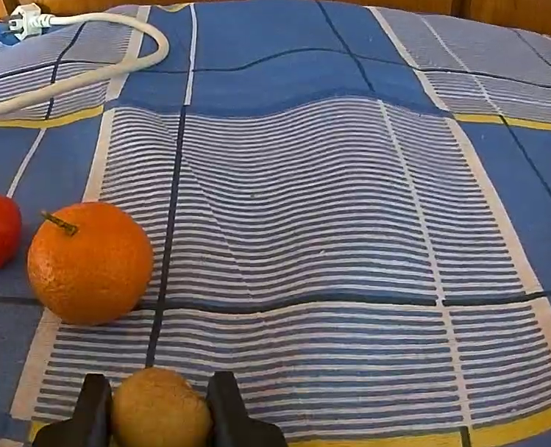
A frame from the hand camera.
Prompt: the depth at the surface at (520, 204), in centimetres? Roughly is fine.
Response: 18cm.

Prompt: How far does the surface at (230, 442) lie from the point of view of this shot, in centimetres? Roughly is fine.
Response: 9cm.

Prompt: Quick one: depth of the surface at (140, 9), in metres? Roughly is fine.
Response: 0.30m.

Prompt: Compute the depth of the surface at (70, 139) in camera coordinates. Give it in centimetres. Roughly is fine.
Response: 19cm.

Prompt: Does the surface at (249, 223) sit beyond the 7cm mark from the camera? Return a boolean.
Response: True

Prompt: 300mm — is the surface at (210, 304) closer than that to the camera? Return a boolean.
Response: True

